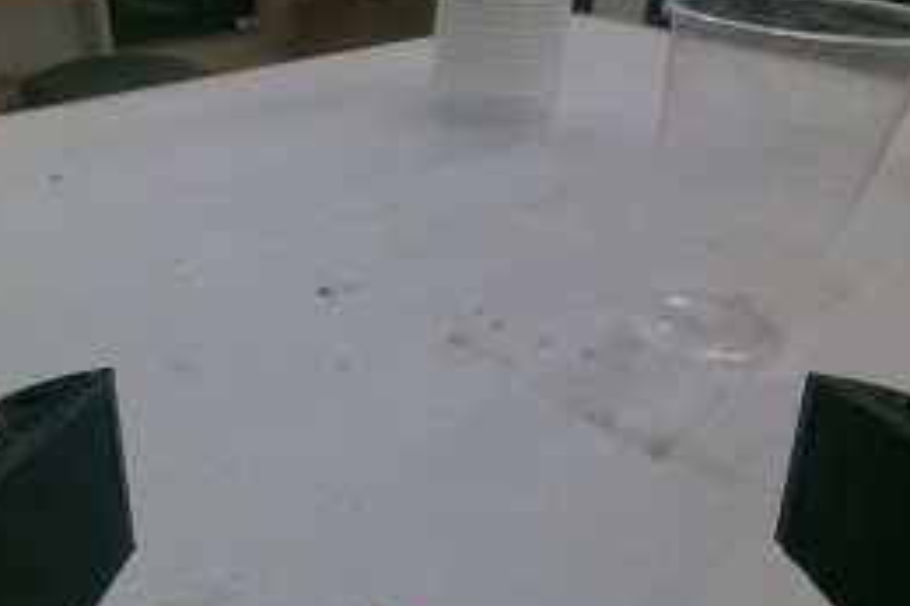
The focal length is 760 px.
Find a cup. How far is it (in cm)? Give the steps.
Pixel: (502, 15)
Edges: (437, 47), (563, 54)
Apparent size = sqrt((563 - 437)^2 + (54 - 47)^2) = 126 px
Actual size: about 6.6 cm
Distance from the camera = focal length * actual size / apparent size = 760 * 6.6 / 126 = 39.8 cm
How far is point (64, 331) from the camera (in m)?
0.232
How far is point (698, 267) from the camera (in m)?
0.227
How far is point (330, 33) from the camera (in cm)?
254.7
